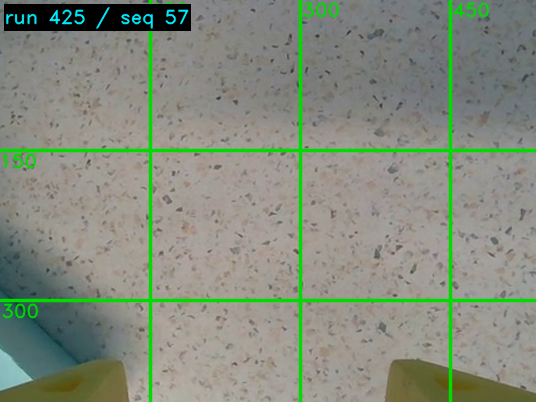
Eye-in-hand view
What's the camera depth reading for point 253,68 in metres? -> around 0.228 m
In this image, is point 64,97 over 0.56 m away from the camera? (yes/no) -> no
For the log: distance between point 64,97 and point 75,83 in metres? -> around 0.009 m
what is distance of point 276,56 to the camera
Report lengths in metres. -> around 0.226 m
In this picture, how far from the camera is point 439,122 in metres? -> around 0.214 m
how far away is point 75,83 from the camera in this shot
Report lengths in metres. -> around 0.240 m
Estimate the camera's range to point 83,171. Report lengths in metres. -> around 0.237 m
